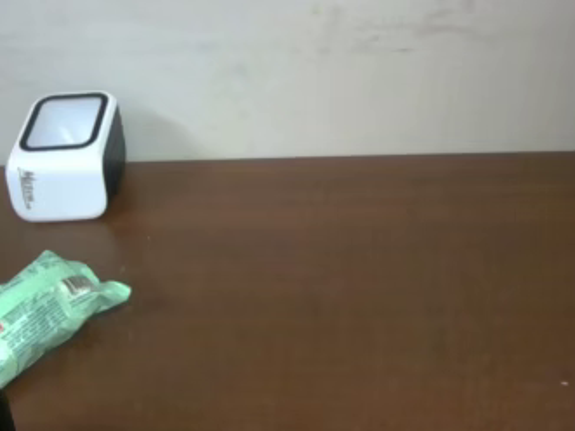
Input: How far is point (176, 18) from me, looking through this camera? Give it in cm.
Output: 57.4 centimetres
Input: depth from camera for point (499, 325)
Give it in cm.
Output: 37.4 centimetres
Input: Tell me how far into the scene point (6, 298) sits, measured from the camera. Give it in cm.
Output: 32.8 centimetres
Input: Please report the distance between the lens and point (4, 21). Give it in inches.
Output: 23.1 inches
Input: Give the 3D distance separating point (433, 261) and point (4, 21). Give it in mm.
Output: 497 millimetres
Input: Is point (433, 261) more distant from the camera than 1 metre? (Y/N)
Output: N
